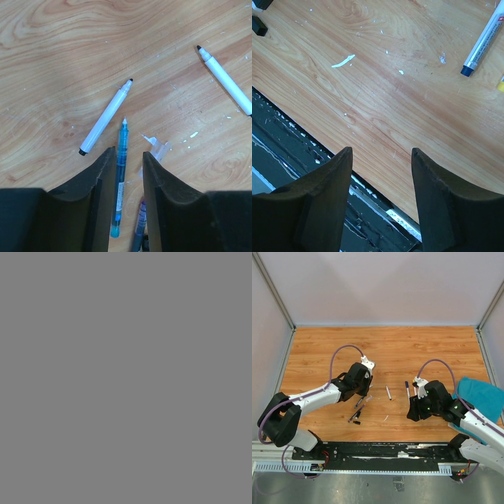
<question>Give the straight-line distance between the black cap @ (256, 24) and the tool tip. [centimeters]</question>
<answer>Distance is 24.3 cm.</answer>
